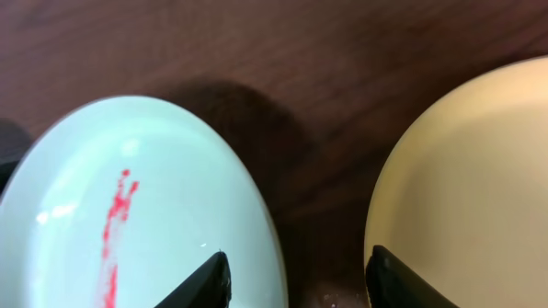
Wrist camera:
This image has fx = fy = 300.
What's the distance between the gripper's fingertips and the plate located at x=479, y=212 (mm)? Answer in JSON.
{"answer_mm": 99}
